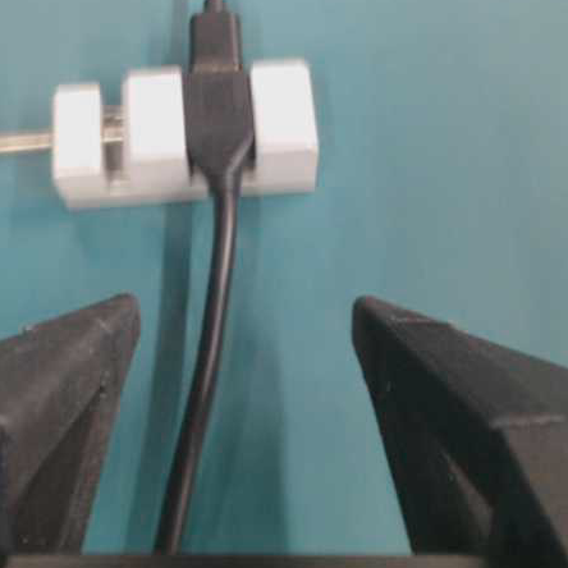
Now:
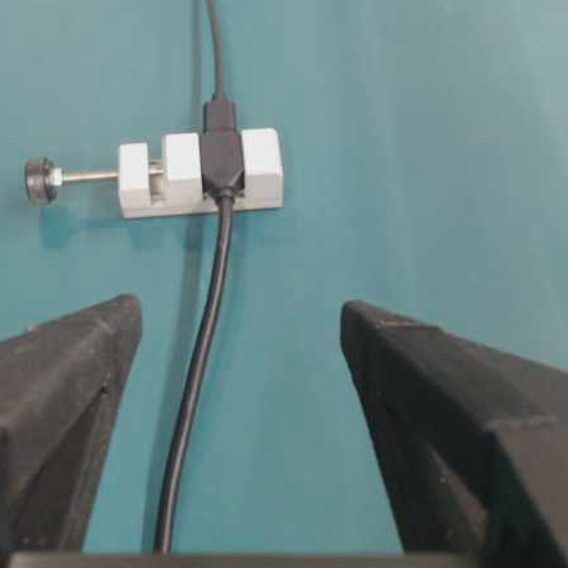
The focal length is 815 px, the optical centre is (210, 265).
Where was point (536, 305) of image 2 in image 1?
out of view
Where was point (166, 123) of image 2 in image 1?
[134, 41]
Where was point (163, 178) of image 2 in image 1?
[124, 150]
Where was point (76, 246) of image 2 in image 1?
out of view
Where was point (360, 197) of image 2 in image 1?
[432, 171]
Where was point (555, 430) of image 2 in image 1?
on the gripper
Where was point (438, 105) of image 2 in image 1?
[550, 15]
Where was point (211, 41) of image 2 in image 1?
out of view
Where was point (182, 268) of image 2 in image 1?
[157, 288]
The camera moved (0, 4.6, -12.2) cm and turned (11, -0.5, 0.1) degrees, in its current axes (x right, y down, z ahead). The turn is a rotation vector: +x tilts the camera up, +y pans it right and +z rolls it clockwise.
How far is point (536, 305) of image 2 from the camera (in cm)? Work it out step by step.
In image 1: out of view, so can't triangulate
Depth by eye ≈ 31.6 cm
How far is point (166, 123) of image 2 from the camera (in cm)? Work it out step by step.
In image 1: (134, 41)
Lens distortion: small
Without the rotation = (134, 41) rotated by (-11, 0.5, -0.1) degrees = (143, 203)
Parallax in y = 203 - 123 = 80 px
Pixels from centre = 203 - 265 = -62 px
Depth = (focal length × move down - pixels from centre × move ahead) / parallax = (815 × 4.6 - (-62) × (-12.2)) / 80 = (3749 - 756.4) / 80 = 2992.6 / 80 = 37.4 cm
